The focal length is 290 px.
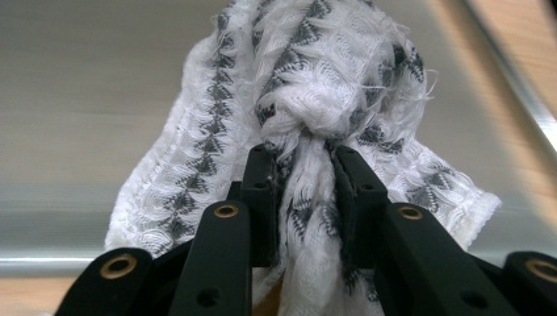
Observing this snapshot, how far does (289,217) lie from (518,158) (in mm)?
133

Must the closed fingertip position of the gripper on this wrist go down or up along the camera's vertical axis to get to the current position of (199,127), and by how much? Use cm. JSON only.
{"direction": "up", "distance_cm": 2.0}

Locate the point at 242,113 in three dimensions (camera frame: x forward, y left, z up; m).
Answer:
(0.112, 0.014, 0.018)

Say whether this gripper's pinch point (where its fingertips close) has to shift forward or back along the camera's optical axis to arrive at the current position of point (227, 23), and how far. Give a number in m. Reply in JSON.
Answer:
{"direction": "forward", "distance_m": 0.021}

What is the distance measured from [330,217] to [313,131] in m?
0.027

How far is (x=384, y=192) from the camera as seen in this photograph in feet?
0.246

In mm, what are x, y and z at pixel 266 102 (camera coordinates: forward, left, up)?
(94, 4, 19)

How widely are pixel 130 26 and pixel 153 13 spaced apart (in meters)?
0.017

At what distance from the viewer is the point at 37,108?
0.123 meters

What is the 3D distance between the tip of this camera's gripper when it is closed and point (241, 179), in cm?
2.5

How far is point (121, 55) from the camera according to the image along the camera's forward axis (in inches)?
5.79

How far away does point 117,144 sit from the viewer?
0.390 feet

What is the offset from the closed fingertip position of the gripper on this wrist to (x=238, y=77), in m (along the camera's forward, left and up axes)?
(0.010, 0.026, 0.043)

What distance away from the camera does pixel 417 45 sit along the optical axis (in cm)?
18.4

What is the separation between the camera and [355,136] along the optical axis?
0.099 meters

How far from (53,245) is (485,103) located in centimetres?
21.5

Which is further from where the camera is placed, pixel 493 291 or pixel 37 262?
pixel 37 262

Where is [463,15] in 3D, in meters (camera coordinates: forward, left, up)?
(0.213, -0.140, 0.108)

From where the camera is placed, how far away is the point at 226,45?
133mm

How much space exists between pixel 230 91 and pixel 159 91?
41mm

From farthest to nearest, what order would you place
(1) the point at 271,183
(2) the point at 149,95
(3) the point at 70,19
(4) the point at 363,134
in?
(3) the point at 70,19 > (2) the point at 149,95 > (4) the point at 363,134 > (1) the point at 271,183

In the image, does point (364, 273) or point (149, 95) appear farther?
point (149, 95)

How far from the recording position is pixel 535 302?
2.09 inches

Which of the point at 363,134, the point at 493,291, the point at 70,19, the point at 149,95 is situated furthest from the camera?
the point at 70,19

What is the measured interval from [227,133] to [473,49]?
183 millimetres

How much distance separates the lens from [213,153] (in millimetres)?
102

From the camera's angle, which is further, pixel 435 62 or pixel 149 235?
pixel 435 62
